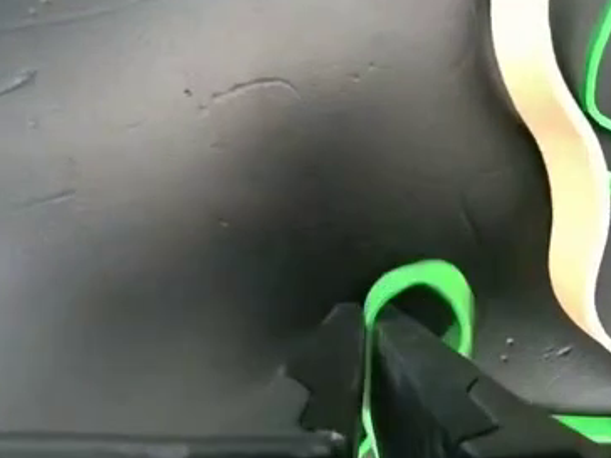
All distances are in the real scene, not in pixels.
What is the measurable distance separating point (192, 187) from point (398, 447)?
6.5 cm

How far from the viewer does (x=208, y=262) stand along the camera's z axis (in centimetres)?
11.3

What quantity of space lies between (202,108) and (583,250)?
78mm

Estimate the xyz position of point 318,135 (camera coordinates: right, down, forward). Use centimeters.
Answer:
(0.2, -1.9, 11.0)

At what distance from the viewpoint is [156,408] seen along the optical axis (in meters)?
0.118

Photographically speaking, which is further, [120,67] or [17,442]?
[120,67]

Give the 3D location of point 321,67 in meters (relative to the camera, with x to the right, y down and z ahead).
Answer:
(0.003, -0.032, 0.107)

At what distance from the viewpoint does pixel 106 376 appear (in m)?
0.117

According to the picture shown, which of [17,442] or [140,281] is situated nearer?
[17,442]

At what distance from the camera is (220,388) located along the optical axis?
0.116m

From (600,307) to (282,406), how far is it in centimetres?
8.4

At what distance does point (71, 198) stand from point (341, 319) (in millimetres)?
61

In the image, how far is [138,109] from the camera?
0.355 ft

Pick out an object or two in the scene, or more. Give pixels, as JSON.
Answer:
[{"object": "tan rubber band", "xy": [559, 193]}, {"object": "green rubber band", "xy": [423, 296]}]

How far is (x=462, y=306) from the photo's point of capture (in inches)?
4.35

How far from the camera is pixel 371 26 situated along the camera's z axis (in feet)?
0.349

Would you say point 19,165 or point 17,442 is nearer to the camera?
point 17,442

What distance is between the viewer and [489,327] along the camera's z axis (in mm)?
114
